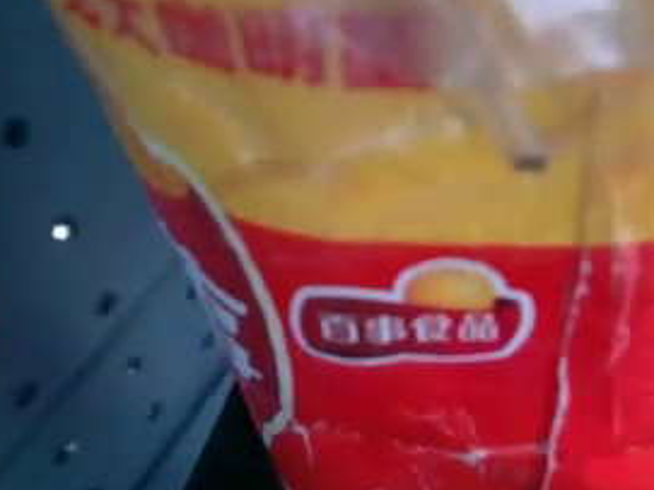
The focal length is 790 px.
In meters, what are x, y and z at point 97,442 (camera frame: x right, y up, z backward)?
(-0.052, -0.045, -0.183)

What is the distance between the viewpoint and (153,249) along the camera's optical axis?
175 mm

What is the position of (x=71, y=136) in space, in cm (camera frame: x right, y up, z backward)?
(-4.3, 1.9, -14.0)

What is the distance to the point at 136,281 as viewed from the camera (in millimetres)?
174

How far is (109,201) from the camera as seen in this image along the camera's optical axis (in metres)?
0.156

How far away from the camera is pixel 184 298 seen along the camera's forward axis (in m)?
0.195

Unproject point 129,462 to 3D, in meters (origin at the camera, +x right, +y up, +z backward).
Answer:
(-0.048, -0.054, -0.198)

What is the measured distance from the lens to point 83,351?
0.166 metres

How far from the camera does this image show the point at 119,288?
16.9 cm

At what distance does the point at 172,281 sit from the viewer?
0.616 ft

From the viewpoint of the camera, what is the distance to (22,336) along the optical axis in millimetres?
148

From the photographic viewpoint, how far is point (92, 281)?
6.30 inches
